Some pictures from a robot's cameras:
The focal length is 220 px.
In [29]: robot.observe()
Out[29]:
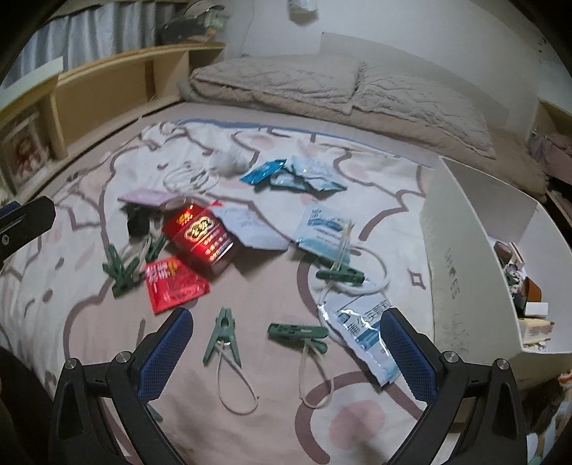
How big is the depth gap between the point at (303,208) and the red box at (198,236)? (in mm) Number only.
87

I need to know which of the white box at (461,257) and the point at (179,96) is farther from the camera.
point at (179,96)

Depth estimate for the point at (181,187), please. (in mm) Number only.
332

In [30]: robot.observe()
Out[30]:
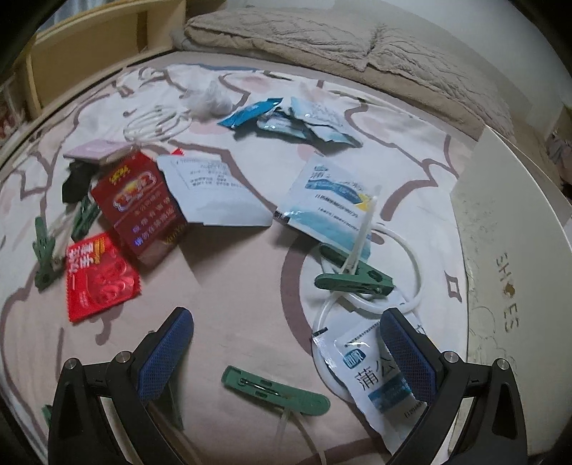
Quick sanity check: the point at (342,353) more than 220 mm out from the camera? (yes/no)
no

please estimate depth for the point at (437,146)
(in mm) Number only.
282

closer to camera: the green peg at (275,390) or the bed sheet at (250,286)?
green peg

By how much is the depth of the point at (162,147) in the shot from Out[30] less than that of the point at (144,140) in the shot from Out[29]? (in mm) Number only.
229

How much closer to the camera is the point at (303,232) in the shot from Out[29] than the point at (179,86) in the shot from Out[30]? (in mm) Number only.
50

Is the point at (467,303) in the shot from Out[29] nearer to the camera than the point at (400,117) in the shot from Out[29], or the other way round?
point at (467,303) in the shot from Out[29]

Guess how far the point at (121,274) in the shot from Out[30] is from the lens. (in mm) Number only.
112

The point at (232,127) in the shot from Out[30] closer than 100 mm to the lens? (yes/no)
no

